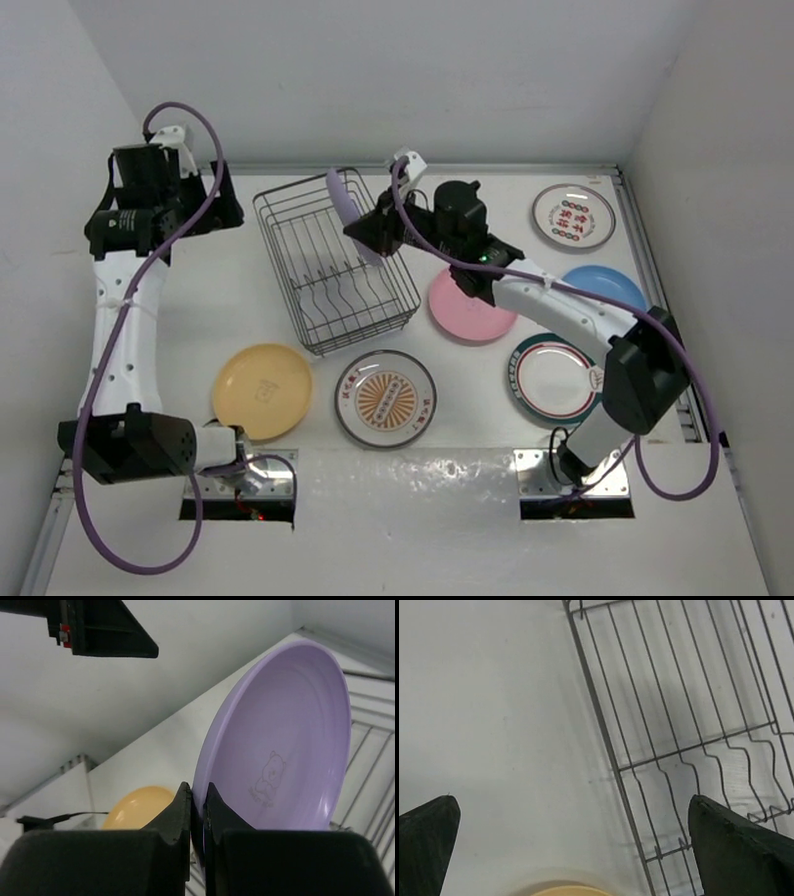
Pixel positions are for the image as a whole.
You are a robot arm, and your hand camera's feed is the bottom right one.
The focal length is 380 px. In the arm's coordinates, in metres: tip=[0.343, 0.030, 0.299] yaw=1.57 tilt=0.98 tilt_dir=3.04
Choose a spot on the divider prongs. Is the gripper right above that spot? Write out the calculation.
Divider prongs: pixel (749, 767)
Spot straight below the gripper: (545, 796)
Error right in the image ≈ 0.253 m
Error up in the image ≈ 0.033 m
Image right, in the arm's axes = (cos(yaw), sin(yaw)) = (cos(1.57), sin(1.57)) = (0.001, 1.000)
Image up, in the arm's axes = (-sin(yaw), cos(yaw)) = (-1.000, 0.001)
Move = error right * image right + error up * image up = 0.253 * (0.001, 1.000) + 0.033 * (-1.000, 0.001) = (-0.033, 0.253) m
Target = tip + move = (0.343, 0.030) + (-0.033, 0.253) = (0.310, 0.283) m
Distance to move = sqrt((-0.033)^2 + 0.253^2) = 0.255 m
Lined up (within 0.02 m)? 0.255 >= 0.02, so no
